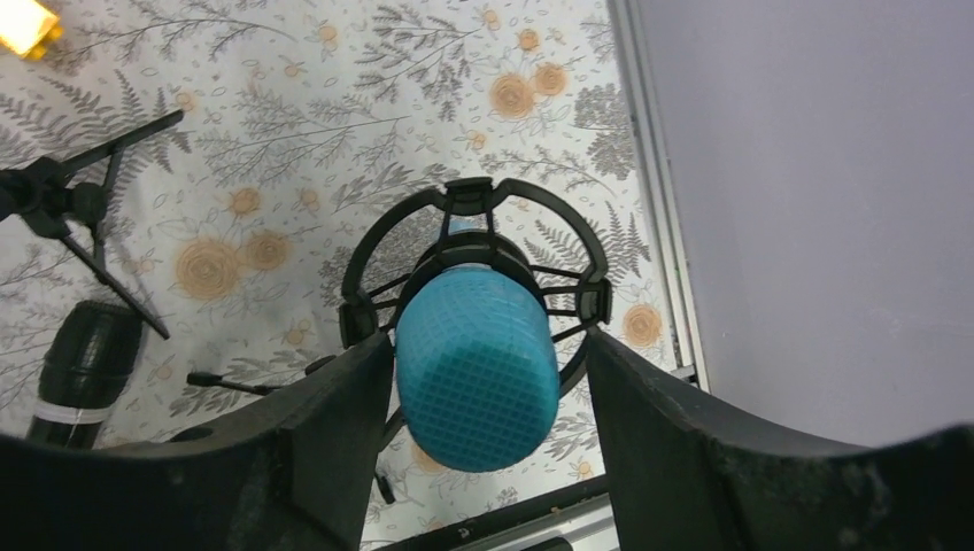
Moving the black mic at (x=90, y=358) which way, left or right, would make it more off-centre in the picture?
(A) right
(B) left
=> B
To slide the black mic away from the centre of the photo, which side of it should you push on, right or left?
(A) right
(B) left
=> A
